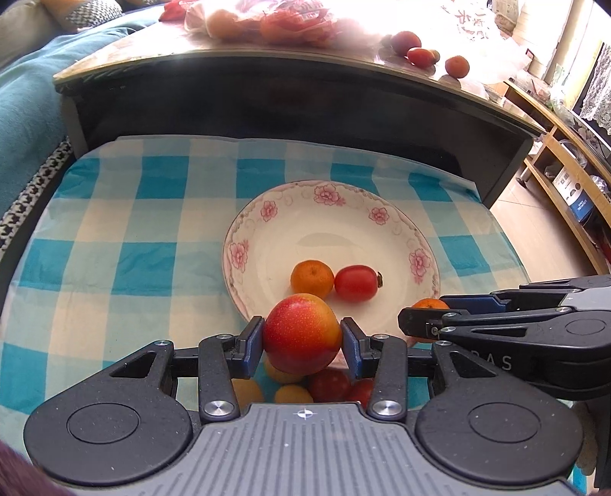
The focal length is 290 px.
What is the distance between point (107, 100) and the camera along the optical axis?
21.3cm

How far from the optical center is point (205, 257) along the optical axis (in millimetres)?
243

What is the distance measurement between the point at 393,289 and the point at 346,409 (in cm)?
20.0

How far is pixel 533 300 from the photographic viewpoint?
5.21 inches

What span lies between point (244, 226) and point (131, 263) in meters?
0.110

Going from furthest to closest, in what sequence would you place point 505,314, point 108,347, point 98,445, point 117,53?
point 117,53 → point 108,347 → point 505,314 → point 98,445

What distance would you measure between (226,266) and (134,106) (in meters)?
0.208

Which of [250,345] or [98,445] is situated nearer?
[98,445]

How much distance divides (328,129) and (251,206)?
0.139m

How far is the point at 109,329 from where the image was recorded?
0.183 metres

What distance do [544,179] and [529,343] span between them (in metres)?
1.353

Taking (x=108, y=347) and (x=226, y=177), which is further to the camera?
(x=226, y=177)

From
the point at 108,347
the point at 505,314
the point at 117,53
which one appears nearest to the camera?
the point at 505,314

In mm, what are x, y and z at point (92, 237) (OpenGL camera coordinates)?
(-209, 21, -222)

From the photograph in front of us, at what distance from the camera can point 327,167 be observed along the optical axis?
1.086 ft

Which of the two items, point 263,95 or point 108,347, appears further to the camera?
point 263,95

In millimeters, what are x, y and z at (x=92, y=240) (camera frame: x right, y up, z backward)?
(-207, 18, -221)

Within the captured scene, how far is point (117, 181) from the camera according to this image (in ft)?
0.862

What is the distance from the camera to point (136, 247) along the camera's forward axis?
0.232 meters

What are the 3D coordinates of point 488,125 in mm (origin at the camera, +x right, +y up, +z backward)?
(254, 185, -304)

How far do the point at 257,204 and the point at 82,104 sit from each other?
9.36 inches

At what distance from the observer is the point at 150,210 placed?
25.9 centimetres

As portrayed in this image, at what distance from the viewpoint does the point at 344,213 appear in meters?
0.286
